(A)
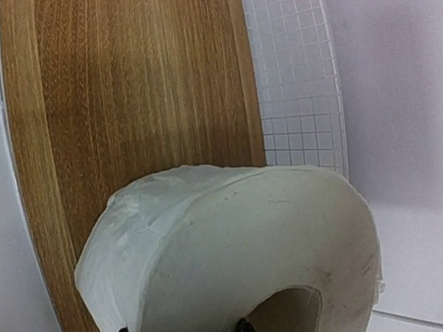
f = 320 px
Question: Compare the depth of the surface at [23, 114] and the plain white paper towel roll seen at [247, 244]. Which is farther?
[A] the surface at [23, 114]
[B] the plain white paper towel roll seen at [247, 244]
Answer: A

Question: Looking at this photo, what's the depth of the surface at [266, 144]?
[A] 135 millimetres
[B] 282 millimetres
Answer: B

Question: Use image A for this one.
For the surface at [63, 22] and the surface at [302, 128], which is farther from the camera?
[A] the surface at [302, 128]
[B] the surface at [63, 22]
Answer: A

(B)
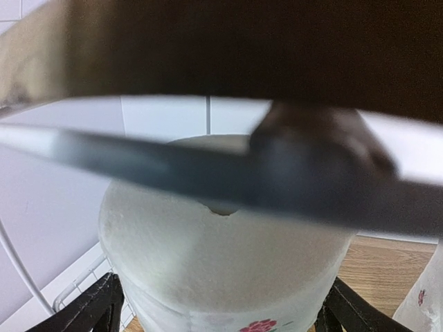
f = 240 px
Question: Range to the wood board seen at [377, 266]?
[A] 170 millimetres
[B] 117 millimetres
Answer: A

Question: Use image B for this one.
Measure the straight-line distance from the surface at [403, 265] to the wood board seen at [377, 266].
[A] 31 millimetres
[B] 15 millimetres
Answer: A

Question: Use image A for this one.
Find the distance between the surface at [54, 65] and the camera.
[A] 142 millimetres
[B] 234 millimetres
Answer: A

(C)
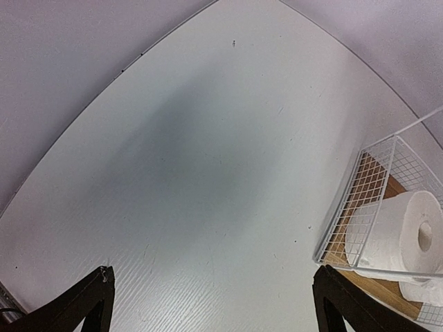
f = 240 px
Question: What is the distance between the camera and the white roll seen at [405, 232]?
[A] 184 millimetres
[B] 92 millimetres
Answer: A

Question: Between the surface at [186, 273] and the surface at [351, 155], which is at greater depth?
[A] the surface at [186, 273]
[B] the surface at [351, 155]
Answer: B

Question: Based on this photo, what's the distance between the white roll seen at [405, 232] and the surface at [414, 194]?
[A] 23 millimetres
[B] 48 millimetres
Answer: B

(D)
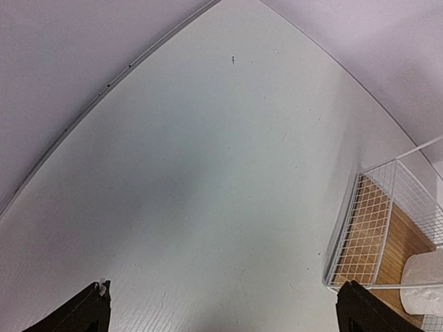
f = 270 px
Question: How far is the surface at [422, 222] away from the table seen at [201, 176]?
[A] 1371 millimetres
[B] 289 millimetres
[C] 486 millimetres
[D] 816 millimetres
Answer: C

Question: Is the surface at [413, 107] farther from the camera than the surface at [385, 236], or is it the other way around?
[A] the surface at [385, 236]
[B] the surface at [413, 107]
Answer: B

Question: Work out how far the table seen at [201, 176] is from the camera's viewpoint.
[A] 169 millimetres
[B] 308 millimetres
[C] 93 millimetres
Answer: B

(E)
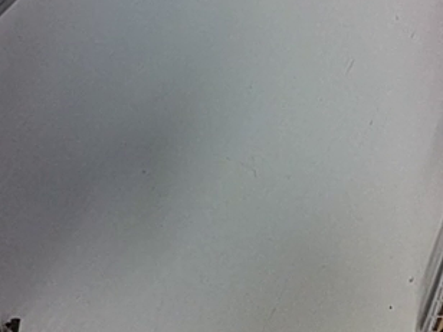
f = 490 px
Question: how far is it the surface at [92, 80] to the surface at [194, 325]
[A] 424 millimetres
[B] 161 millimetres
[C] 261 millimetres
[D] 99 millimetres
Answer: B

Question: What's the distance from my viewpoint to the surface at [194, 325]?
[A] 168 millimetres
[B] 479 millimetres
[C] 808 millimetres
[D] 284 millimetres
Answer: D

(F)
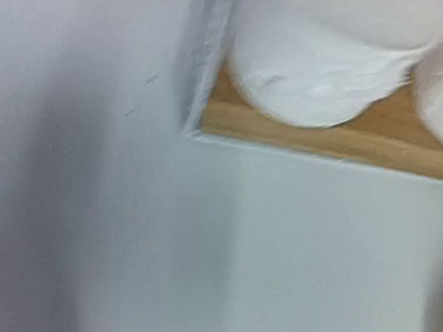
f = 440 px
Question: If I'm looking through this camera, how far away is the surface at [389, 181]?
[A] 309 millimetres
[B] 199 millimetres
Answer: A

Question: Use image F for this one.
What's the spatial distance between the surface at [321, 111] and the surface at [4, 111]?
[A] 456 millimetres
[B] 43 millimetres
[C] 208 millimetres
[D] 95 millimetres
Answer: C

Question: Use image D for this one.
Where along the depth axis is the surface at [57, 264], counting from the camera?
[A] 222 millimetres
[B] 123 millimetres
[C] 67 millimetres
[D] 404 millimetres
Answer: A

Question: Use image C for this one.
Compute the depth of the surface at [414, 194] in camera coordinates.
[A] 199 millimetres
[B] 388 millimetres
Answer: A

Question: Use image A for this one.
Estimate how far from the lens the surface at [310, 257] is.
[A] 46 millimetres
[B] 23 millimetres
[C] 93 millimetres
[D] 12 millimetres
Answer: C

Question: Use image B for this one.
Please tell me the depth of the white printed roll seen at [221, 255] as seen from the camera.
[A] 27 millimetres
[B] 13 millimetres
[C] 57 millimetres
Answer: C

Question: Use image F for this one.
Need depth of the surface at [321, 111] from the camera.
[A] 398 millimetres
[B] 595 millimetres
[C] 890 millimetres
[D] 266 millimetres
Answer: D

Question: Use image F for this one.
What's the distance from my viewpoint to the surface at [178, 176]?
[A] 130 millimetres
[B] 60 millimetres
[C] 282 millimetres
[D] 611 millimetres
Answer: C

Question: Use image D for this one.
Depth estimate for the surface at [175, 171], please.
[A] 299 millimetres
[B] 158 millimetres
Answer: A

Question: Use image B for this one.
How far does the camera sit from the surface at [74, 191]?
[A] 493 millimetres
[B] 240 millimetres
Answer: A

